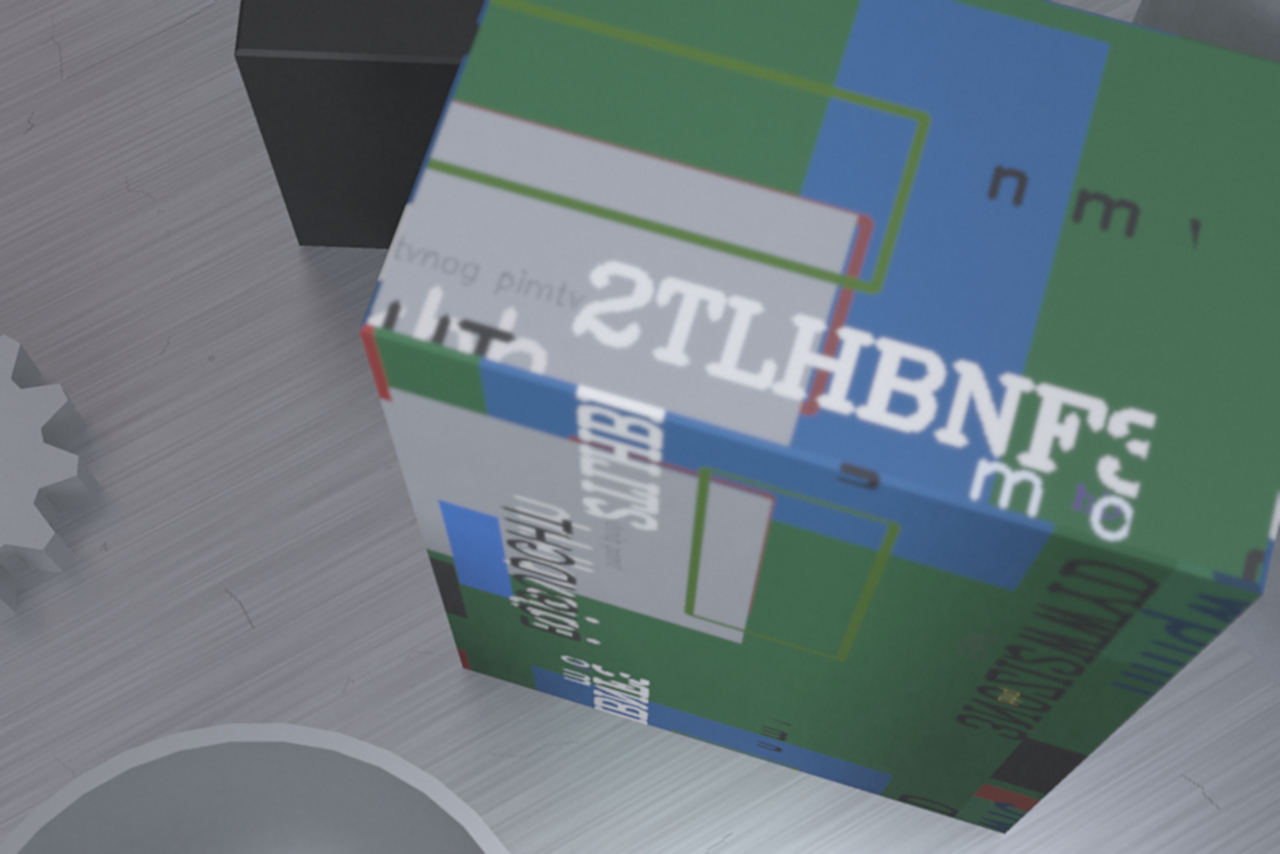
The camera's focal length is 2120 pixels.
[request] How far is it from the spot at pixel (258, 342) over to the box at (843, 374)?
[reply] 20.1cm.
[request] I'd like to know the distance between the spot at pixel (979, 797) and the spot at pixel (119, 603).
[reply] 16.0cm.
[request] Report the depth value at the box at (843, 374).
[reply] 23.2cm.
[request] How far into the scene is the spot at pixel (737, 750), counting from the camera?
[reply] 38.0cm.
